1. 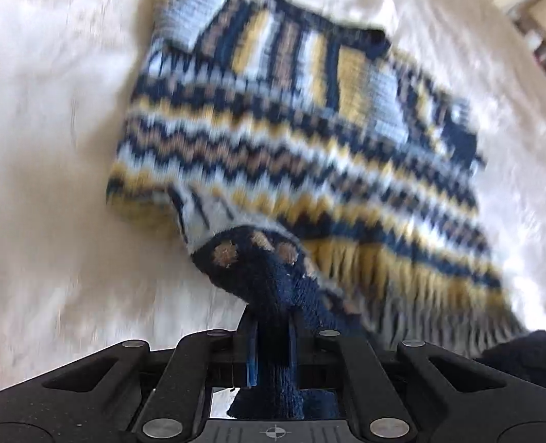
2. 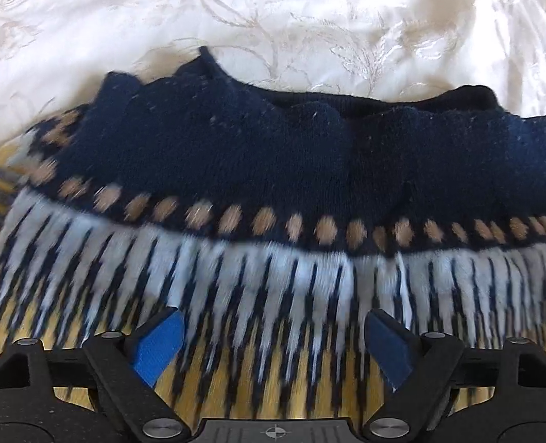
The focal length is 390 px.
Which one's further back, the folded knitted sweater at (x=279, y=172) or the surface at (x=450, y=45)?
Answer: The surface at (x=450, y=45)
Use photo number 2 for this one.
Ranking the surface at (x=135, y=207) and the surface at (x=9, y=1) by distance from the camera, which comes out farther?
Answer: The surface at (x=9, y=1)
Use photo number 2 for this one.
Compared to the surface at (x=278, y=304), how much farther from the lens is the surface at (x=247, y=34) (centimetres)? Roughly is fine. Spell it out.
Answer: Six centimetres
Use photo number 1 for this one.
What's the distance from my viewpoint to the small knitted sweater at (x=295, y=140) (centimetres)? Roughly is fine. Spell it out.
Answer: Thirty-one centimetres
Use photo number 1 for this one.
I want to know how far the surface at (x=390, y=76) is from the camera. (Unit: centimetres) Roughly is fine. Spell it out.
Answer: Forty-four centimetres
